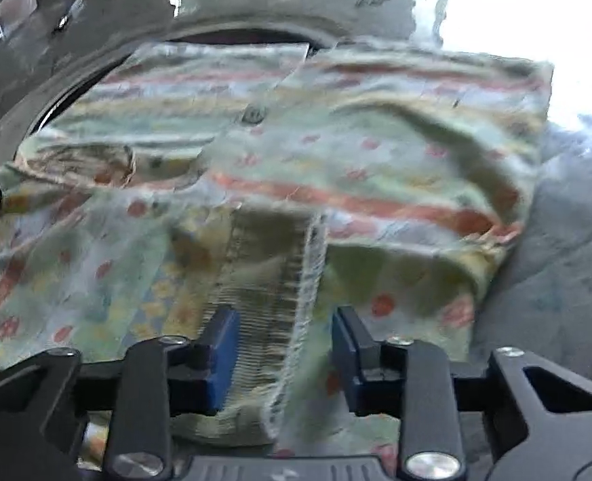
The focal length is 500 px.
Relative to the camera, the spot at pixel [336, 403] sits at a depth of 16 cm.
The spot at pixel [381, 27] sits 38 cm from the camera.
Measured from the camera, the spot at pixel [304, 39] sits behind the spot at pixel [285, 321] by 20 cm.
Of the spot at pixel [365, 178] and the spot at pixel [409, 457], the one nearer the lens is the spot at pixel [409, 457].
